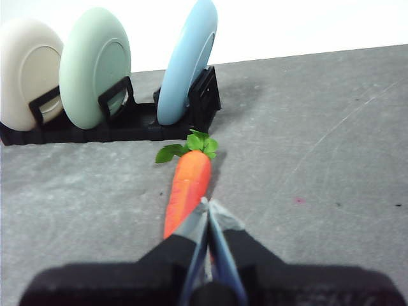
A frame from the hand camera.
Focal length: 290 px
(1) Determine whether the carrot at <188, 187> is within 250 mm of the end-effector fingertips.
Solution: Yes.
